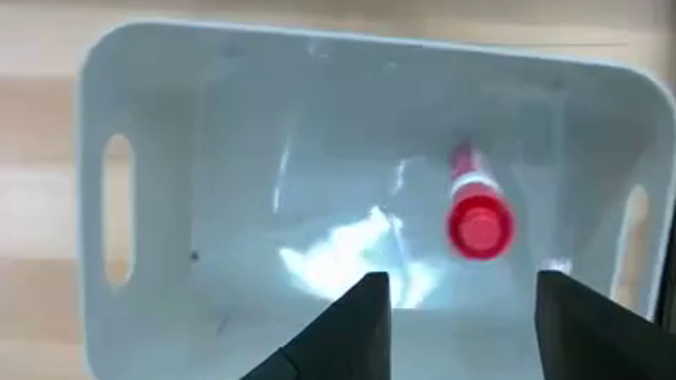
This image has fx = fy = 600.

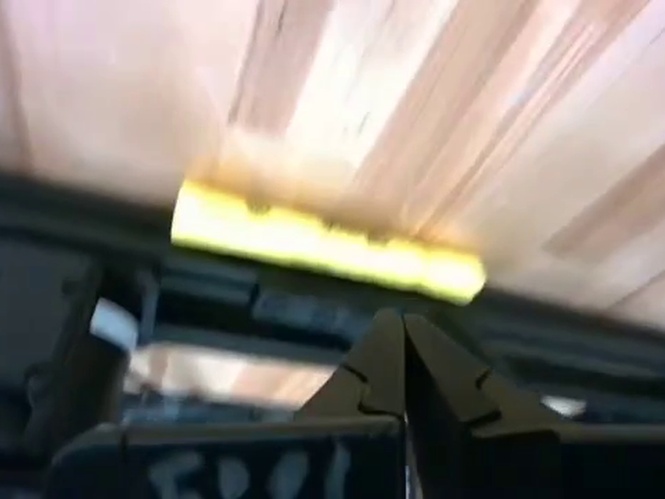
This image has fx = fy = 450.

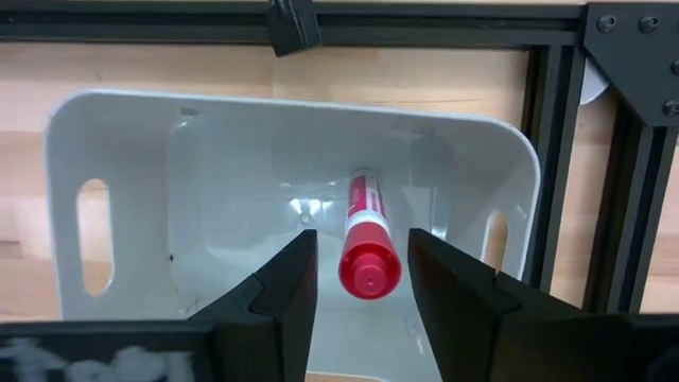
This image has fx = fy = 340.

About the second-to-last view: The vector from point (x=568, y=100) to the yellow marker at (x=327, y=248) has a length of 9 cm.
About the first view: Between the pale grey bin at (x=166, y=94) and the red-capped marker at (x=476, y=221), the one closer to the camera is the red-capped marker.
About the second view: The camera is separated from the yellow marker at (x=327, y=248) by 16 cm.
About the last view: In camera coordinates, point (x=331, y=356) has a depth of 19 cm.
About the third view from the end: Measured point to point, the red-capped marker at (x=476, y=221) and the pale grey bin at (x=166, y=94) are 15 cm apart.
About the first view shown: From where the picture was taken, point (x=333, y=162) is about 28 cm away.
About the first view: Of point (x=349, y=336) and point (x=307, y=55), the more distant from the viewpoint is point (x=307, y=55).
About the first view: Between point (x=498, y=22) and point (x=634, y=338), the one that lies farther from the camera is point (x=498, y=22).
